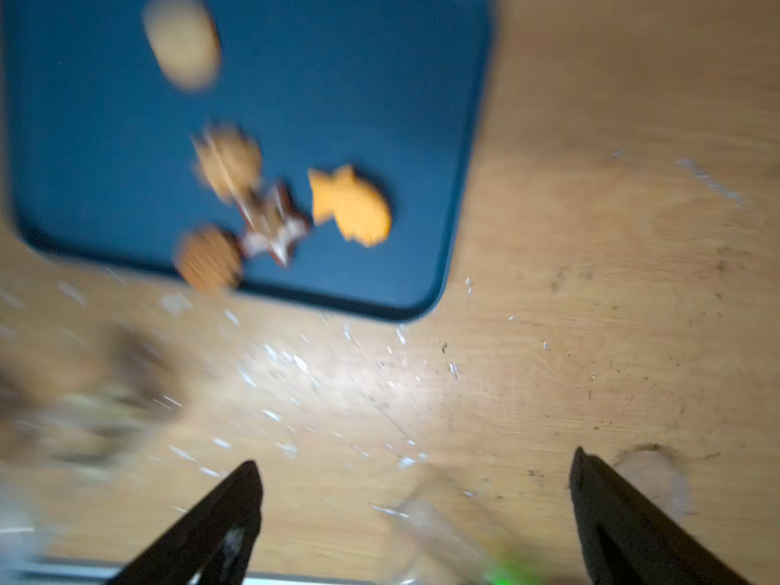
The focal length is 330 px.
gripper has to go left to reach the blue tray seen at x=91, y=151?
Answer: Yes
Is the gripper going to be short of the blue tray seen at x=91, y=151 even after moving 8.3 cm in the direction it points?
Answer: Yes
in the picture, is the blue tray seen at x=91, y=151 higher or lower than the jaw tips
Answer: Higher
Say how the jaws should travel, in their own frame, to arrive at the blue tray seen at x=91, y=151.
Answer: Left 22.4 cm, up 6.7 cm and forward 17.6 cm
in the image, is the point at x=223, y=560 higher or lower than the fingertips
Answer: Lower
